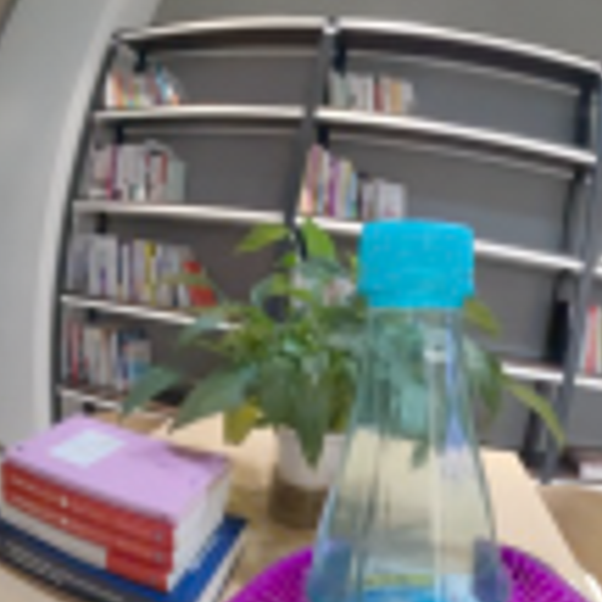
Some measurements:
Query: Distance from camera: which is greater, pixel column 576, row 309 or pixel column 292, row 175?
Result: Pixel column 292, row 175.
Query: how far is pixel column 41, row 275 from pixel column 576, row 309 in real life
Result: 2.20 m.
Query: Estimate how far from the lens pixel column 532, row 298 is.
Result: 1.86 m.
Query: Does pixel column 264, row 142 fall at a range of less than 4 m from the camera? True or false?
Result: True.
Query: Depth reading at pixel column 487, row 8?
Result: 1.86 m.
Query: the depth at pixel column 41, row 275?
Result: 1.96 m.
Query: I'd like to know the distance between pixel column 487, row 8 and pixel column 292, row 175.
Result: 1.25 m.
